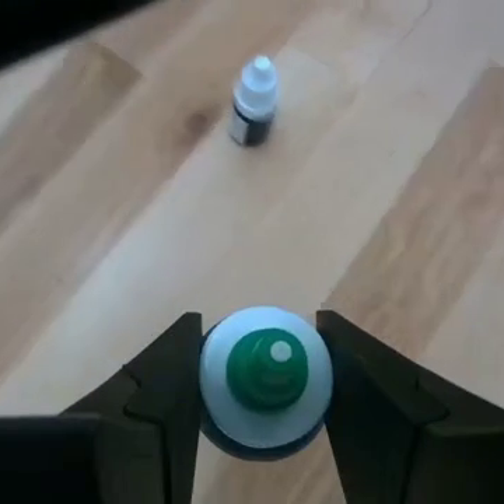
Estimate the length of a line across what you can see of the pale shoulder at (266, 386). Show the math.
Physical size ~ 3.1 cm
Endpoints: (266, 307), (266, 459)
Size in the image = 459 - 307 = 152 px
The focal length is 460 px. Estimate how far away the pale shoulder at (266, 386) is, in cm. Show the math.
Depth = focal length * physical size / size in the image = 460 * 3.1 / 152 = 9.4 cm
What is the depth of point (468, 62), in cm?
23.2
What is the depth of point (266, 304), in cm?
20.1
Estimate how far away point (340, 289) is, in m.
0.204
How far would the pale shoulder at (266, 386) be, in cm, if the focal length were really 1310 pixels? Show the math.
Depth = focal length * physical size / size in the image = 1310 * 3.1 / 152 = 26.7 cm
